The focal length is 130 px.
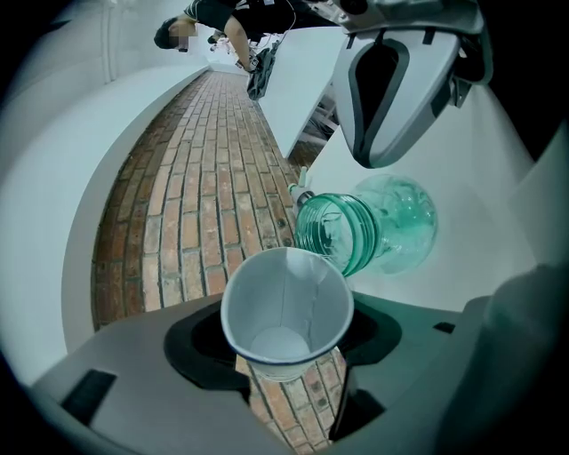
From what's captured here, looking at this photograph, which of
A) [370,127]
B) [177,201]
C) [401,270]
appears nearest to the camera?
[370,127]

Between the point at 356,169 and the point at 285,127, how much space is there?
17.59 inches

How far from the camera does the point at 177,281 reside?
0.28 m

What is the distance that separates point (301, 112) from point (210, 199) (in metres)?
0.47

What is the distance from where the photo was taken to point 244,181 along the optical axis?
490 mm

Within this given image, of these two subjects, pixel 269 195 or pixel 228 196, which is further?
pixel 269 195

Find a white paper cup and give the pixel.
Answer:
(284,301)

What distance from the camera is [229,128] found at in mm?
657

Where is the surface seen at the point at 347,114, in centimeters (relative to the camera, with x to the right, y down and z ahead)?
(4.6, -8.1, 7.5)

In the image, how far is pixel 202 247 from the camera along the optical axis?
337mm

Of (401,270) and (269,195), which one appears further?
(269,195)

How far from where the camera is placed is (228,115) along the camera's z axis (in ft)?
2.45

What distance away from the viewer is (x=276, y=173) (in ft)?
1.84

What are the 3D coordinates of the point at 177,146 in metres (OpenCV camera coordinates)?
(-0.505, -0.380, 0.486)

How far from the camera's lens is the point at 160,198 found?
357 millimetres

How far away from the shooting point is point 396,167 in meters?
0.20

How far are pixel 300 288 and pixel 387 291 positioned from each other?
28.1 cm

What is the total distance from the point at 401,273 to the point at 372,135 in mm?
284
